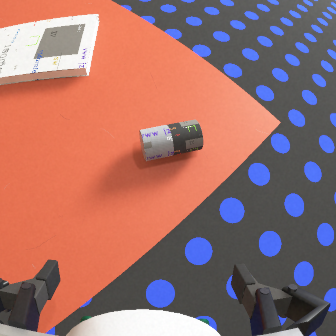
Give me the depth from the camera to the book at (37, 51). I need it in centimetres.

31.2

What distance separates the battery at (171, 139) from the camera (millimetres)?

252

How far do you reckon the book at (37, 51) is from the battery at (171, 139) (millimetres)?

245

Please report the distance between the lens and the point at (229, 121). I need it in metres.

0.304

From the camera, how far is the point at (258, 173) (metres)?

0.282

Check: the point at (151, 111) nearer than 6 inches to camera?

No

